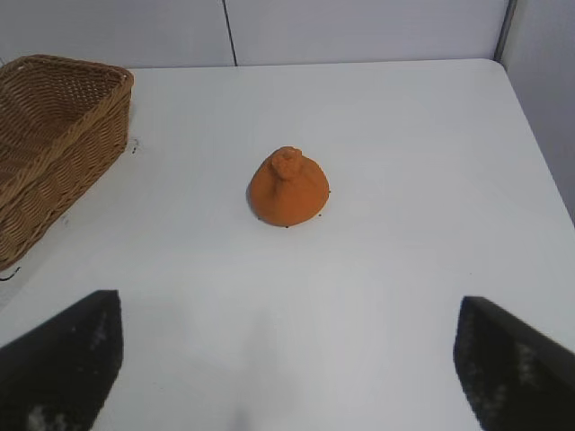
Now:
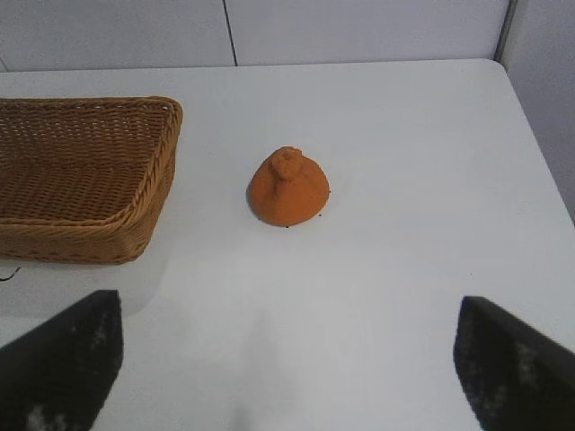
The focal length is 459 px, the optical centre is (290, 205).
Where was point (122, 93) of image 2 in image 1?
hidden
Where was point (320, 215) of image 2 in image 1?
[320, 214]
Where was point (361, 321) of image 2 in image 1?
[361, 321]
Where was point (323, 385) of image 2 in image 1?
[323, 385]
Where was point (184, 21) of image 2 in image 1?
[184, 21]
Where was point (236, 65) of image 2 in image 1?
[236, 65]
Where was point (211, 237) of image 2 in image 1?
[210, 237]
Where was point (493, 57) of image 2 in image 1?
[493, 57]
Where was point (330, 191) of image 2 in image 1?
[329, 191]
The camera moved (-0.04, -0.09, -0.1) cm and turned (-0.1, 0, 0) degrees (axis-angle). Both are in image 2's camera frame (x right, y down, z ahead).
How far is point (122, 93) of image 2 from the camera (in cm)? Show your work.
Same point in image 1: hidden, so can't triangulate
Estimated depth ≈ 67.8 cm
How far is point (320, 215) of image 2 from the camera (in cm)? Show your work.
Same point in image 1: (320, 214)
Lens distortion: small
Corrected for the turn = (320, 214) rotated by (0.1, 0, 0) degrees = (320, 213)
Shift in y = 213 - 215 = -2 px, too small to triangulate
Estimated depth ≈ 48.7 cm
